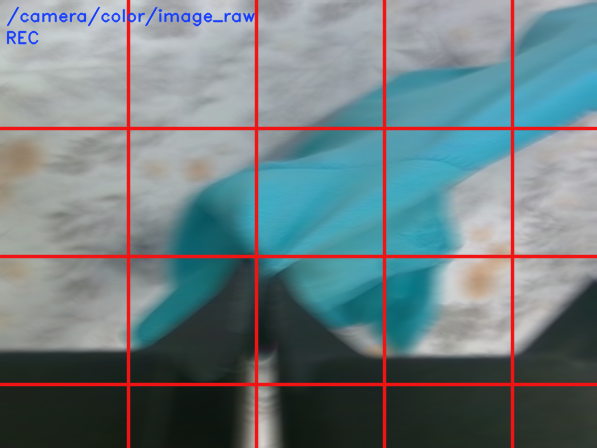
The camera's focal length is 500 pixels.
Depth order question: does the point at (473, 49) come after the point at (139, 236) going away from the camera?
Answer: Yes
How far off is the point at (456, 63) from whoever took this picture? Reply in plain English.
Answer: It's roughly 55.4 cm from the lens.
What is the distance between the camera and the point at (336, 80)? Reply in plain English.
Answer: 49.1 cm or so.
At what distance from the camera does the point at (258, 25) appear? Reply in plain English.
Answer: The camera is 45.3 cm from the point at (258, 25).
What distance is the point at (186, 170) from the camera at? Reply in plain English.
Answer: Close to 43.1 cm.
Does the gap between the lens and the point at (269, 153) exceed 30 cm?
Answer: Yes
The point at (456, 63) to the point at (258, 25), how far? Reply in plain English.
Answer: Estimated: 23.5 cm.
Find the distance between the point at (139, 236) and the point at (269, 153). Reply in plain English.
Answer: Looks like 14.2 cm.
